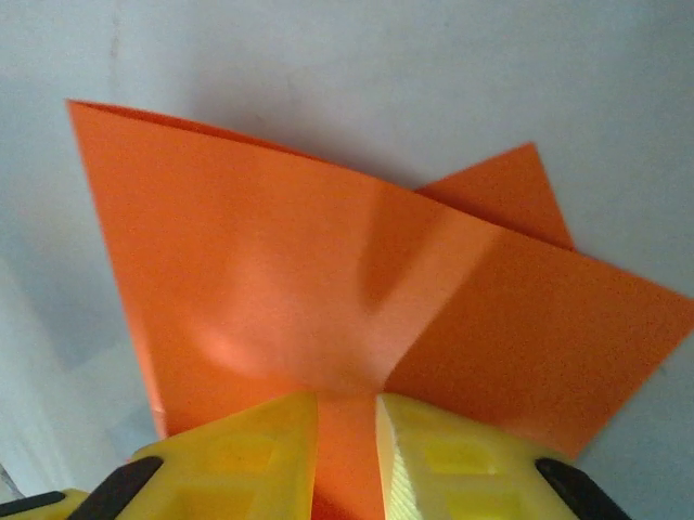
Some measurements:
The camera sees the surface at (336,411) at a depth of 3.7in.
The camera sees the surface at (240,79) at a depth of 3.0in.
The camera sees the paper @ (272,272) at a depth of 3.3in.
The camera sees the surface at (433,297) at a depth of 2.7in.
